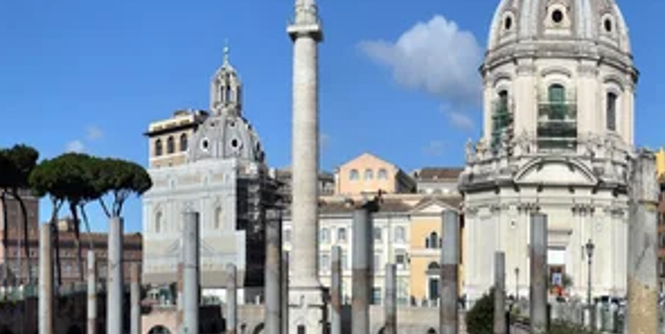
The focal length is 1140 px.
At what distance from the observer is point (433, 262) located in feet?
245

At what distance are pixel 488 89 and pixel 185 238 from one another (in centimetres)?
4072

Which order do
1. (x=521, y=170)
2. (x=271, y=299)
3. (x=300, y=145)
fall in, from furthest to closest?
(x=521, y=170) > (x=300, y=145) > (x=271, y=299)

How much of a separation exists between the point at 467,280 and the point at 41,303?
35.3 meters

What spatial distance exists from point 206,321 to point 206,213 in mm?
16588

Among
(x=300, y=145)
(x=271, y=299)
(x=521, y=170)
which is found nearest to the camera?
(x=271, y=299)

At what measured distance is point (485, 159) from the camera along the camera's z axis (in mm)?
65859

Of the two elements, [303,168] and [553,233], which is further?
[553,233]

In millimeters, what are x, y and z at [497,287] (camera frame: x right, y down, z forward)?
(5148, 3770, 35350)

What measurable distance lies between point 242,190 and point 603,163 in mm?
27094

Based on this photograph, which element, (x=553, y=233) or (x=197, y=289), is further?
(x=553, y=233)

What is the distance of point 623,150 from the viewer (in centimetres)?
6461

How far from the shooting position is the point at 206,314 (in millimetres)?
64052

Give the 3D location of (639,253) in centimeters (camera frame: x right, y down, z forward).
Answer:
(362, 102, 1325)

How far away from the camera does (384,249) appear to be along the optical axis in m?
77.6

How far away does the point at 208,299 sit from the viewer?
68.3 metres

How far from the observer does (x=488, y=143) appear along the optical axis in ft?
218

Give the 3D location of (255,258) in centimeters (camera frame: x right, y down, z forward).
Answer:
(-520, 622, 7798)

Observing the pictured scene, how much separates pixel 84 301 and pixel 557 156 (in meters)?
25.9

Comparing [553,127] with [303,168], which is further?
[553,127]

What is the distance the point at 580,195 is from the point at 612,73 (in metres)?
8.30

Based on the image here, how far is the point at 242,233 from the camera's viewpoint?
7430 cm

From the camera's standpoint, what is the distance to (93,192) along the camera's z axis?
64.4m
